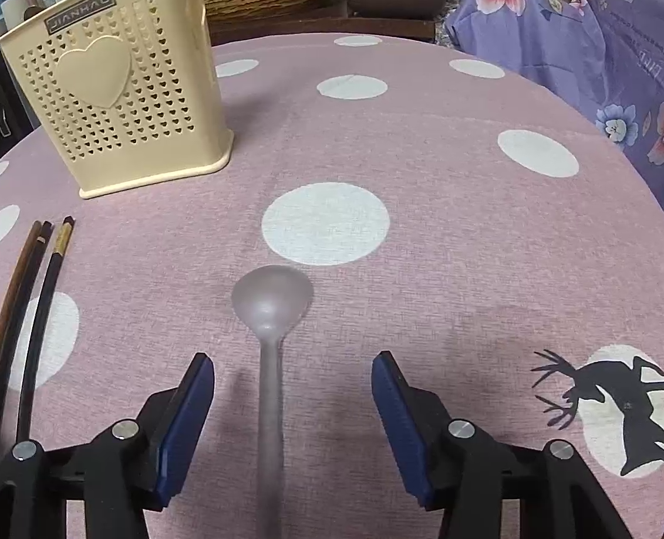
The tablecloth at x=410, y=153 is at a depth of 0.244 metres.
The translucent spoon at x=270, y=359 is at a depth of 0.149 metres.
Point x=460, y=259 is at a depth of 0.179 metres.
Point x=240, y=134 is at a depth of 0.279 metres.
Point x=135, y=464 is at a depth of 0.064 metres.
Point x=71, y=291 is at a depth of 0.179 metres.
